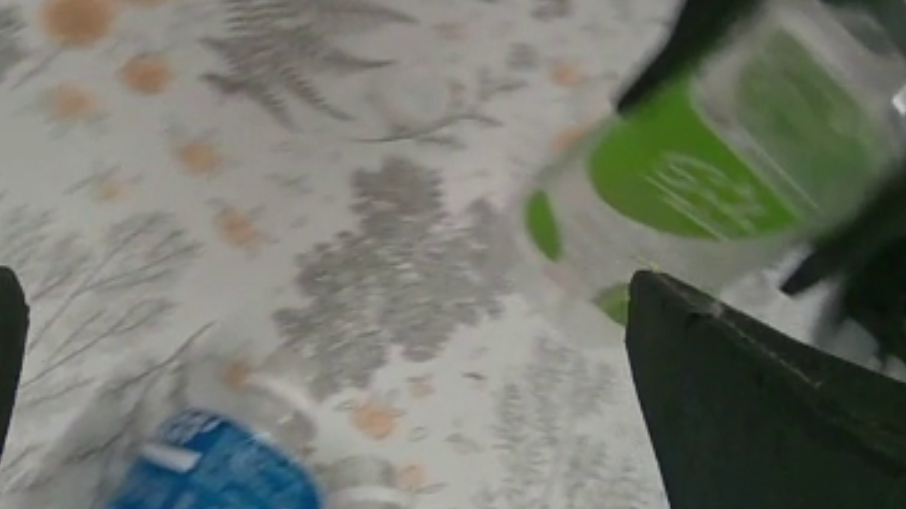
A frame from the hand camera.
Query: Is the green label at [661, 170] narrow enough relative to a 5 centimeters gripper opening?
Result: yes
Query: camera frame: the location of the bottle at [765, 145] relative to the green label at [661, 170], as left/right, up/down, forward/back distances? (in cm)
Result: 1.9 right, 0.6 up and 1.7 back
